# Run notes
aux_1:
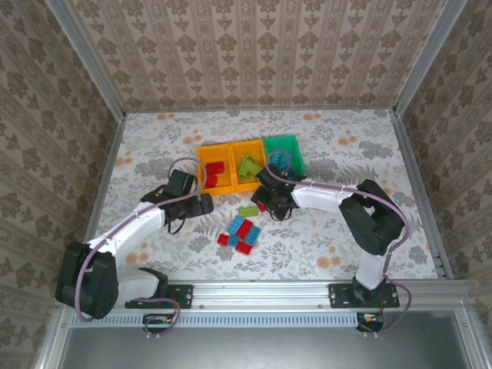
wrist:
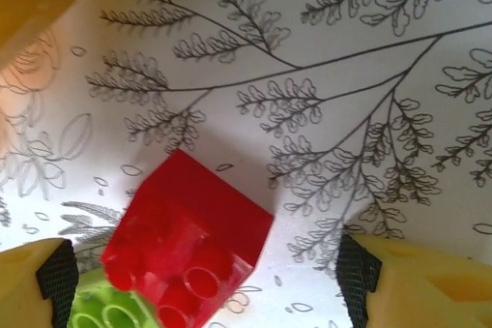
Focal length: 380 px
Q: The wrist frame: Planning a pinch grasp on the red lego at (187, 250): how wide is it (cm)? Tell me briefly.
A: Around 3.3 cm, I'd say.
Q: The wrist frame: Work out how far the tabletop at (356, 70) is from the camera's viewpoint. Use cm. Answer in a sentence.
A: I'd estimate 7.8 cm.
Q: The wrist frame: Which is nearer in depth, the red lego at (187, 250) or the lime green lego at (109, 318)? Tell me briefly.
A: Looks like the red lego.
